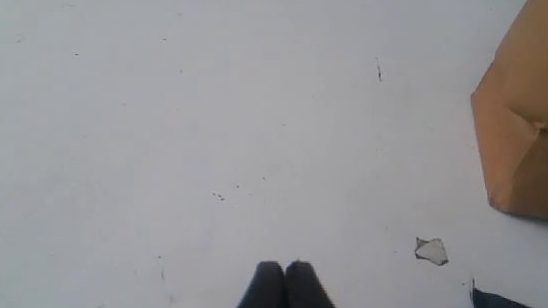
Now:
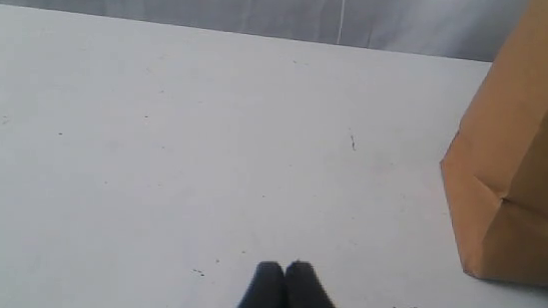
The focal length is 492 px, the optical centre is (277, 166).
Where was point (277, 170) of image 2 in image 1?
[299, 99]
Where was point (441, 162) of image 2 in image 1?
[472, 94]
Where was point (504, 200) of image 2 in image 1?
[542, 130]
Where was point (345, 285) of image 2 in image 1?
[367, 215]
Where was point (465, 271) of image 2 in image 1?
[491, 205]
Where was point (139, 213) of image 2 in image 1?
[158, 137]
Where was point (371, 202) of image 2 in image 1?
[396, 134]
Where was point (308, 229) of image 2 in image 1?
[330, 159]
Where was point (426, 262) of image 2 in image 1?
[451, 195]
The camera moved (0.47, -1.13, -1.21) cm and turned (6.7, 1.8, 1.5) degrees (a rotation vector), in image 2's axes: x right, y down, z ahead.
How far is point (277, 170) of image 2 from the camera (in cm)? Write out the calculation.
In image 1: (299, 99)
Lens distortion: small
Without the rotation = (299, 99) rotated by (-6.7, -1.8, -1.5) degrees = (282, 157)
Parallax in y = 157 − 170 = -13 px
Pixels from centre = 157 − 166 = -9 px
Depth = (focal length × move down − pixels from centre × move ahead) / parallax = (492 × (-1.13) − (-9) × (-1.21)) / (-13) = (-555.96 − 10.89) / (-13) = -566.85 / (-13) = 43.6 cm
